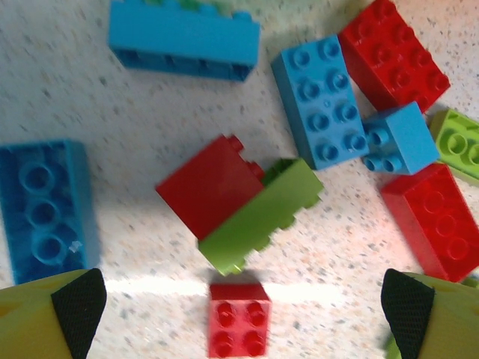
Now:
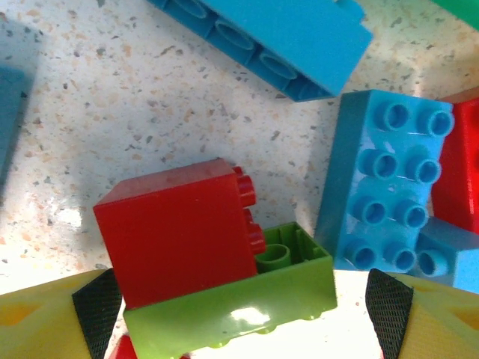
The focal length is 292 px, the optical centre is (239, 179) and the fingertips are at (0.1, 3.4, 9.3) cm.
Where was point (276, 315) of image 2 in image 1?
[287, 211]
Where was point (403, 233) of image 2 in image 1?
[349, 127]
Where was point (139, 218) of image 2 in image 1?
[181, 182]
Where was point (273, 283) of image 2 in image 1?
[276, 190]
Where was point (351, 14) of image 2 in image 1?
[242, 19]
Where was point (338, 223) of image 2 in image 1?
[306, 142]
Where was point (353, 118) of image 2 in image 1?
[281, 73]
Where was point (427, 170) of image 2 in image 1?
[342, 80]
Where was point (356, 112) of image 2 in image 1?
[281, 69]
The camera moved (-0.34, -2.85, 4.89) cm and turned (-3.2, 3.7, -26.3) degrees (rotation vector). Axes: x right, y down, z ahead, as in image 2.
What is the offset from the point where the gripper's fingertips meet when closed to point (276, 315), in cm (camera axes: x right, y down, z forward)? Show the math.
In image 1: (287, 211)
Lens distortion: small
Without the rotation = (287, 211) rotated by (3.2, -3.7, 26.3) degrees = (253, 208)
Disparity in y = 208 - 315 = -107 px
Pixels from centre = 208 - 179 = 29 px
Depth = (focal length * move down - pixels from centre * move ahead) / disparity = (292 * (-2.85) - 29 * 4.89) / (-107) = (-832.2 - 141.81) / (-107) = -974.01 / (-107) = 9.1 cm
Right of the camera = (x - centre x) * depth / focal length = (276 - 239) * 9.1 / 292 = 1.2 cm
Down from the camera = (y - centre y) * depth / focal length = (315 - 179) * 9.1 / 292 = 4.2 cm
Offset = (right, down, depth) - fingertips = (1.2, 4.2, 9.1) - (0.1, 3.4, 9.3) = (1.1, 0.8, -0.2) cm
Would closing now pinch that exact spot? yes
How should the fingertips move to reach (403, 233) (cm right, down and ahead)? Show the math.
In image 1: (349, 127)
Lens distortion: small
Without the rotation = (349, 127) rotated by (3.2, -3.7, 26.3) degrees = (344, 161)
Disparity in y = 161 - 233 = -72 px
Pixels from centre = 161 - 179 = -18 px
Depth = (focal length * move down - pixels from centre * move ahead) / disparity = (292 * (-2.85) - (-18) * 4.89) / (-72) = (-832.2 - (-88.02)) / (-72) = -744.18 / (-72) = 10.3 cm
Right of the camera = (x - centre x) * depth / focal length = (403 - 239) * 10.3 / 292 = 5.8 cm
Down from the camera = (y - centre y) * depth / focal length = (233 - 179) * 10.3 / 292 = 1.9 cm
Offset = (right, down, depth) - fingertips = (5.8, 1.9, 10.3) - (0.1, 3.4, 9.3) = (5.7, -1.5, 1.0) cm
Would closing now pinch that exact spot? no
